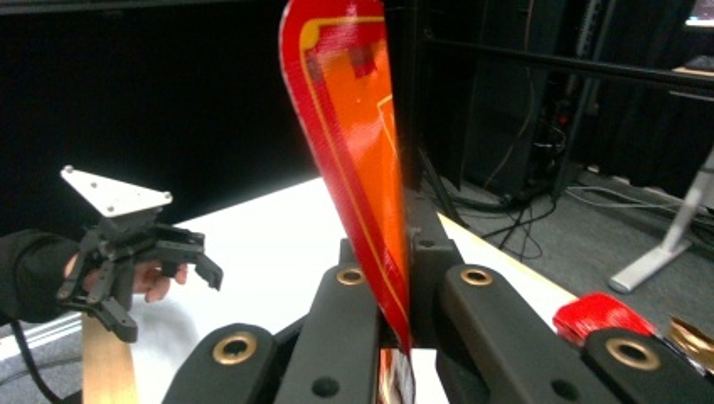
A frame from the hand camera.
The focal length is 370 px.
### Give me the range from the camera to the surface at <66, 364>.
The depth is 115.8 cm.

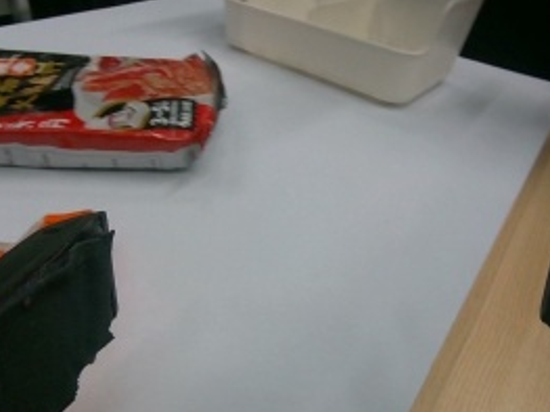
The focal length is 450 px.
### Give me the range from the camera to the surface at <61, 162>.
The depth is 27.1 cm.

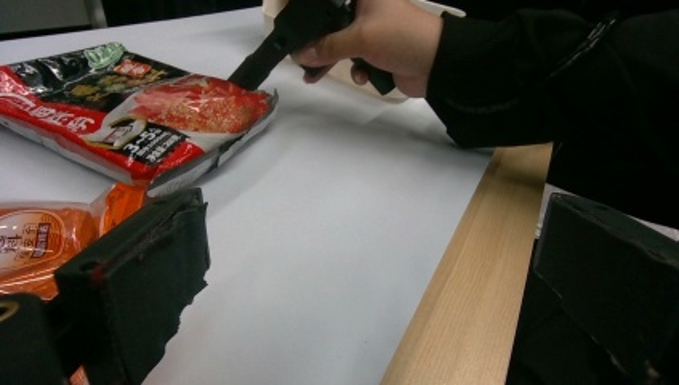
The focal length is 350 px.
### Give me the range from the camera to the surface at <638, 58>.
The depth is 23.0 cm.

